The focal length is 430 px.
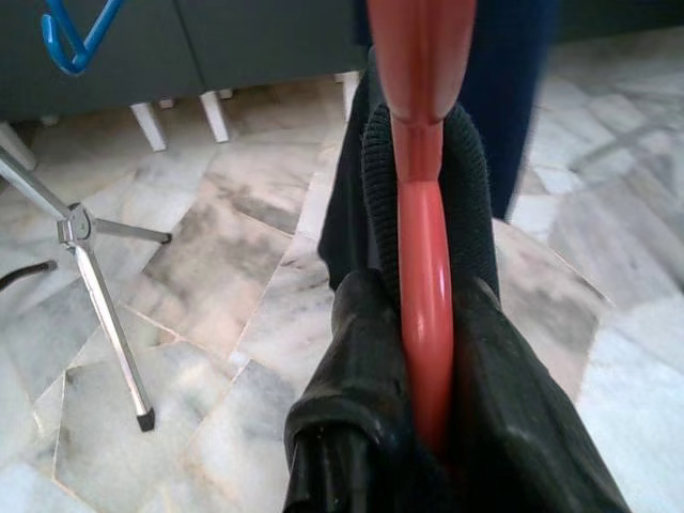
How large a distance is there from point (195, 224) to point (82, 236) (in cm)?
38.8

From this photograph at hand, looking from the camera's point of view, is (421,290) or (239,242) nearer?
(421,290)

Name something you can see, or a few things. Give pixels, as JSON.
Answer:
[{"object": "red hanger", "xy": [423, 215]}]

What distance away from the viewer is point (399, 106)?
0.07 metres

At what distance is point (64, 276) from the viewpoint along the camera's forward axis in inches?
40.66

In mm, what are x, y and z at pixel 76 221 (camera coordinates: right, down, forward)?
(-443, -44, 722)

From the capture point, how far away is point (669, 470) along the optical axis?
67.7 centimetres

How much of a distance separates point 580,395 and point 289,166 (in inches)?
34.84

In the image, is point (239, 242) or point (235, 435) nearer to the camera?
point (235, 435)

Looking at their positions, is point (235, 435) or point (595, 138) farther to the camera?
point (595, 138)

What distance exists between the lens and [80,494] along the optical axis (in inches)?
28.59

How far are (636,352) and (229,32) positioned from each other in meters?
1.07

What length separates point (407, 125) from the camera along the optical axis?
0.225ft

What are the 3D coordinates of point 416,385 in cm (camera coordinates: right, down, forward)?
(1.2, 2.1, 6.6)

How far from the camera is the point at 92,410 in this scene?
2.674ft

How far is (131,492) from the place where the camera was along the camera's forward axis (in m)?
0.72

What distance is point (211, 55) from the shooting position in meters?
1.02

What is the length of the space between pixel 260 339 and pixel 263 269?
0.18m
